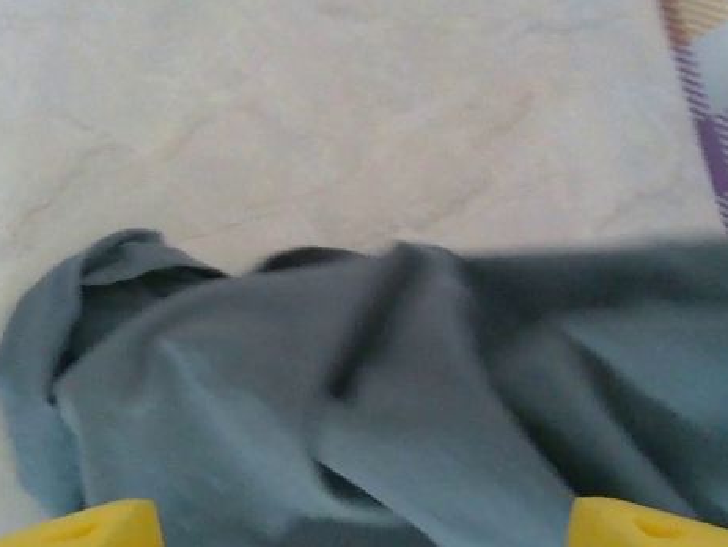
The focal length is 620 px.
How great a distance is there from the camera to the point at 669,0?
711mm

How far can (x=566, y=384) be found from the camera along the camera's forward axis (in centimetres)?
15.6

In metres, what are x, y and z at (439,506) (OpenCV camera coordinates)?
(0.020, 0.062, 0.162)

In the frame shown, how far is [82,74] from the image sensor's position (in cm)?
31.6

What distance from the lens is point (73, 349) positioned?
0.26m

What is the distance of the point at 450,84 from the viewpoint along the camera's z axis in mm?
458

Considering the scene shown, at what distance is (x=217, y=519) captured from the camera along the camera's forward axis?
228mm

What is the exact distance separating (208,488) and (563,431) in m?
0.13

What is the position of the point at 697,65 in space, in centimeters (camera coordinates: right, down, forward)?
(37.4, -23.3, 70.0)

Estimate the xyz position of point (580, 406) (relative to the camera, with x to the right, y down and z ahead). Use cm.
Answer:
(5.4, 3.3, 15.3)

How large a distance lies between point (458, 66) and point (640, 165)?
0.718ft

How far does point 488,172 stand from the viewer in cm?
45.9

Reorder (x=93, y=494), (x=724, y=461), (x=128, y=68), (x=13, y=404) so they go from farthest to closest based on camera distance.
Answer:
(x=128, y=68), (x=13, y=404), (x=93, y=494), (x=724, y=461)

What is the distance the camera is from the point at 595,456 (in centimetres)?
14.9

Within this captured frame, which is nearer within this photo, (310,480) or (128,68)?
(310,480)

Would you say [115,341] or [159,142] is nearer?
[115,341]

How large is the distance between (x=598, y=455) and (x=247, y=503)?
133 millimetres

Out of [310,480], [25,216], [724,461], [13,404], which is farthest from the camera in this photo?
[25,216]

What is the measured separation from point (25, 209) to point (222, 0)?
0.17 meters

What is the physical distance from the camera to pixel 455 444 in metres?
0.16

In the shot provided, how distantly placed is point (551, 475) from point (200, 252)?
232 millimetres

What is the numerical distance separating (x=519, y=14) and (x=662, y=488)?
0.47 metres
